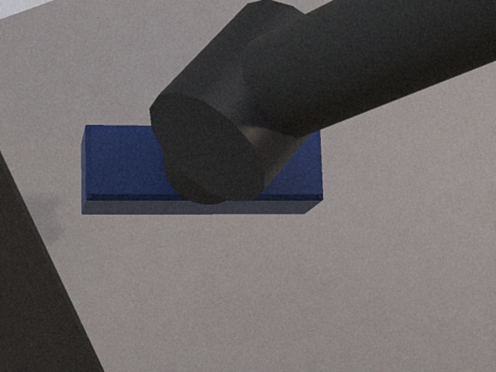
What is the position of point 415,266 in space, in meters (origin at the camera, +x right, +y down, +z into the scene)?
(0.136, 0.065, 1.014)

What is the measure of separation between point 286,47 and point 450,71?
0.072m

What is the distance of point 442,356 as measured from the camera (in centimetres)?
110.4

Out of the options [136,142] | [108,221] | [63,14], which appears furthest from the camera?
[108,221]

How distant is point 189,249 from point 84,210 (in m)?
0.239

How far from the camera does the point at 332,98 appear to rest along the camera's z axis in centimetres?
49.4

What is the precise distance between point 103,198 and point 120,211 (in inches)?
1.41

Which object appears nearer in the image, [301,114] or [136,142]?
[301,114]

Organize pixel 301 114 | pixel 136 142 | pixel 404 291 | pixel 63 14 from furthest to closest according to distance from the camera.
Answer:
pixel 404 291 > pixel 63 14 > pixel 136 142 > pixel 301 114

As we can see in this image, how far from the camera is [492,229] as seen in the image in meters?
1.013

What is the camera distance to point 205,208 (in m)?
0.701

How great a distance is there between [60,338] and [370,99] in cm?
15.1

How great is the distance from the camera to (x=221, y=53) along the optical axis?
1.739 feet

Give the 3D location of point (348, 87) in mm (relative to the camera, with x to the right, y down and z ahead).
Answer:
(39, -38, 485)

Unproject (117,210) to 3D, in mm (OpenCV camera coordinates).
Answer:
(-73, 14, 696)

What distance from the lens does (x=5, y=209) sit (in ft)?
1.352

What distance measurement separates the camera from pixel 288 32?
505 millimetres

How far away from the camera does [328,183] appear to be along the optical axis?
0.924m

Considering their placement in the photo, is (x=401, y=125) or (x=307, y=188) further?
(x=401, y=125)

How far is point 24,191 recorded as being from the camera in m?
0.844

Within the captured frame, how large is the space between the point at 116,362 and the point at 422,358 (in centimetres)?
28.2

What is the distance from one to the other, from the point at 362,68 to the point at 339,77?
0.041 ft
